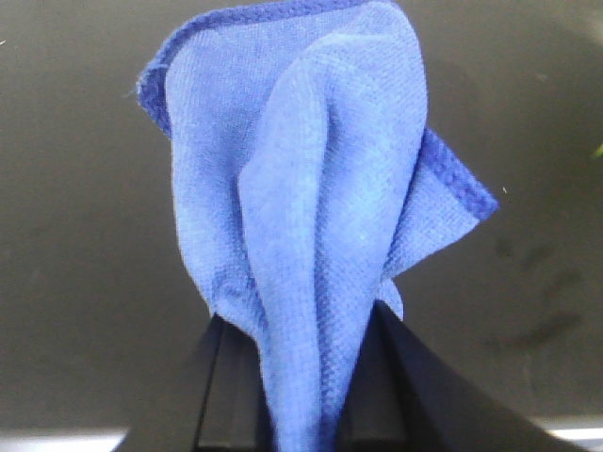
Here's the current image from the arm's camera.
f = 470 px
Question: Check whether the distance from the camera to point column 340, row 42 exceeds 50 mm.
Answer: yes

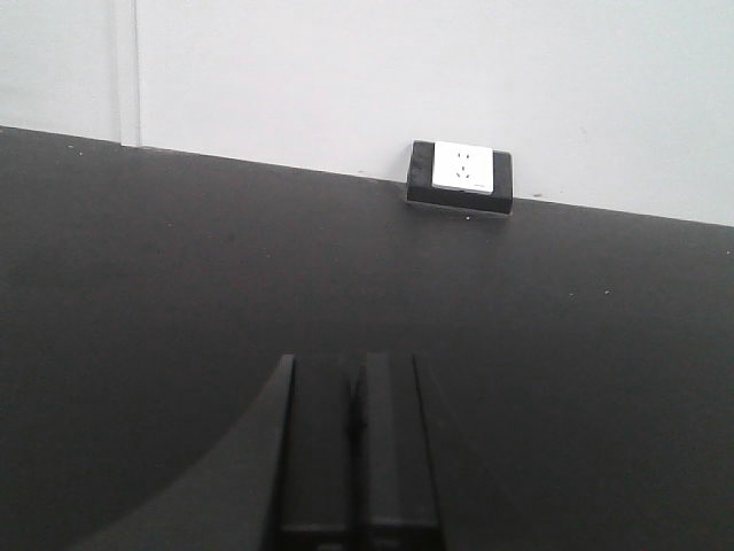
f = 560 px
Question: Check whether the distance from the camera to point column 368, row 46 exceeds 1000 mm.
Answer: no

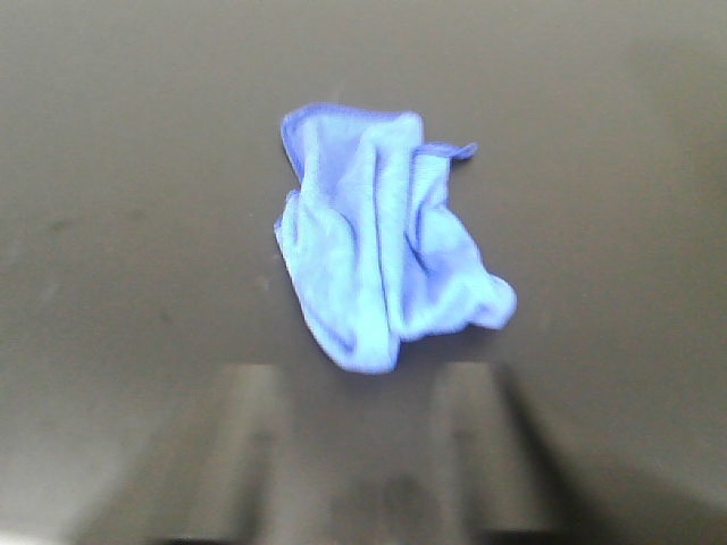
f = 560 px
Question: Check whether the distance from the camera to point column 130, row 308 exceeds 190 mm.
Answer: yes

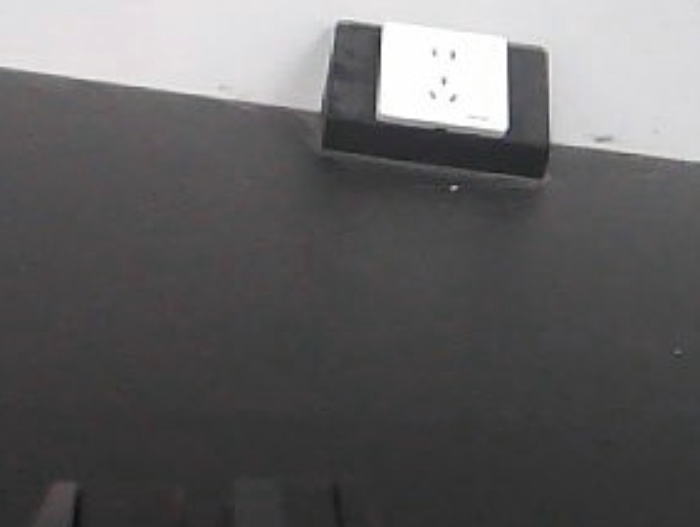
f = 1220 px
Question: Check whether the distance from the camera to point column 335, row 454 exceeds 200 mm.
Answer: yes

